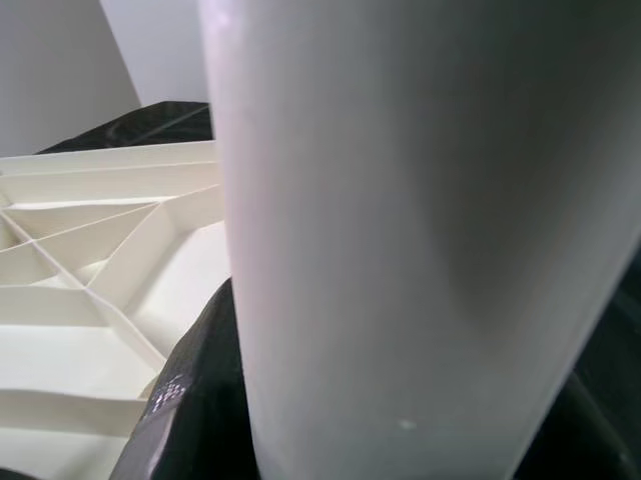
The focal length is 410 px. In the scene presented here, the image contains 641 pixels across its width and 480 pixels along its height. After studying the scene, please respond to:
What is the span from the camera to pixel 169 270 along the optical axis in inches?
10.55

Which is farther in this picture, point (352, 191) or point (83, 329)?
point (83, 329)

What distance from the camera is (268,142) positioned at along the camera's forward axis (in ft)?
0.151

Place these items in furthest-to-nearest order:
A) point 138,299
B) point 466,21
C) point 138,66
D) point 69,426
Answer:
point 138,66, point 138,299, point 69,426, point 466,21

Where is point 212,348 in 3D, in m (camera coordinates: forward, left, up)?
(0.064, 0.017, -0.018)

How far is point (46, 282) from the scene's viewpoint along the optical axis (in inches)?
10.69

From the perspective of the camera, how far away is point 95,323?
0.768ft

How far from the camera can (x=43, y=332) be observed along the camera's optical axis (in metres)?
0.233

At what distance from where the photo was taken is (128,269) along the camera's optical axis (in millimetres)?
255

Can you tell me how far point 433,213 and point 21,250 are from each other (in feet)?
1.041

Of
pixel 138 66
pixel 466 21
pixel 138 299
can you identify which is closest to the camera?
pixel 466 21

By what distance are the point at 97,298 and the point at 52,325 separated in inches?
1.40

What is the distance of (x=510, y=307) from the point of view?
0.051m

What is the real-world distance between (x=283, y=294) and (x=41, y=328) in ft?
0.811

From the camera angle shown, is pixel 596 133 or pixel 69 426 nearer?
pixel 596 133

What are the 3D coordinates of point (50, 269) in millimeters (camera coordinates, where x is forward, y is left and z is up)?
(276, 187, -23)

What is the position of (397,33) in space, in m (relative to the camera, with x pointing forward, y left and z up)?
(0.038, -0.007, 0.019)

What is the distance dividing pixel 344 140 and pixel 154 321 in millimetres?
225

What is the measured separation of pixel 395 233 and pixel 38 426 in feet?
0.685

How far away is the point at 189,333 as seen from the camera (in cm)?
7.0

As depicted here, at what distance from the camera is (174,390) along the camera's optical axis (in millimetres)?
59

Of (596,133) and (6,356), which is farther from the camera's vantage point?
(6,356)
